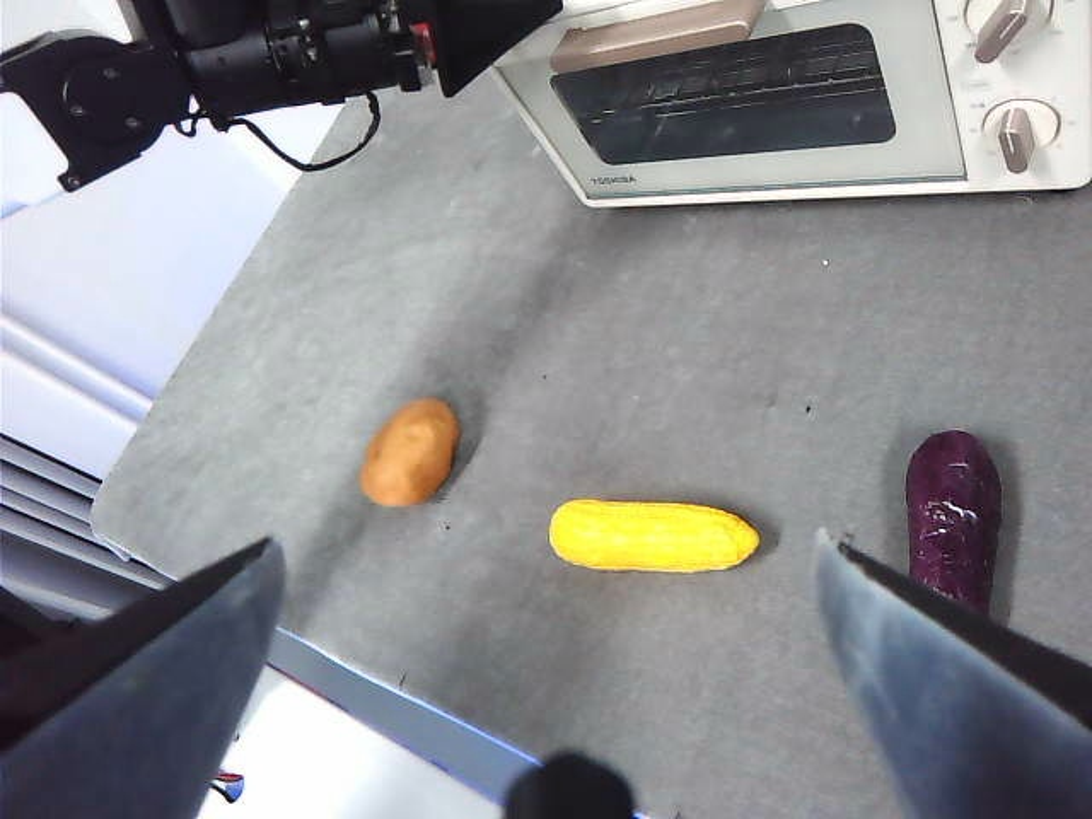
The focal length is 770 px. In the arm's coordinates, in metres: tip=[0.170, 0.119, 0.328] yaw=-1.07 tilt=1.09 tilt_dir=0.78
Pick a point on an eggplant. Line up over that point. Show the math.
Eggplant: at (952, 482)
Spot straight below the gripper: below the image
Gap right in the image ≈ 0.082 m
Gap up in the image ≈ 0.144 m
Image right, in the arm's axes = (cos(yaw), sin(yaw)) = (cos(-1.07), sin(-1.07)) = (0.480, -0.877)
Image up, in the arm's axes = (-sin(yaw), cos(yaw)) = (0.877, 0.480)
Move = gap right × image right + gap up × image up = 0.082 × (0.480, -0.877) + 0.144 × (0.877, 0.480) = (0.166, -0.003) m
Goal = tip + move = (0.170, 0.119) + (0.166, -0.003) = (0.336, 0.116) m
Distance to move = √(0.166² + (-0.003)²) = 0.166 m
Lined up already (within 0.02 m)? 0.166 ≥ 0.02, so no
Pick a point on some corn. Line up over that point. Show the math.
Corn: at (616, 536)
Spot straight below the gripper: below the image
Gap right in the image ≈ -0.102 m
Gap up in the image ≈ 0.160 m
Image right, in the arm's axes = (cos(yaw), sin(yaw)) = (cos(-1.07), sin(-1.07)) = (0.480, -0.877)
Image up, in the arm's axes = (-sin(yaw), cos(yaw)) = (0.877, 0.480)
Move = gap right × image right + gap up × image up = -0.102 × (0.480, -0.877) + 0.160 × (0.877, 0.480) = (0.091, 0.166) m
Goal = tip + move = (0.170, 0.119) + (0.091, 0.166) = (0.261, 0.285) m
Distance to move = √(0.091² + 0.166²) = 0.189 m
Lined up already (within 0.02 m)? 0.189 ≥ 0.02, so no
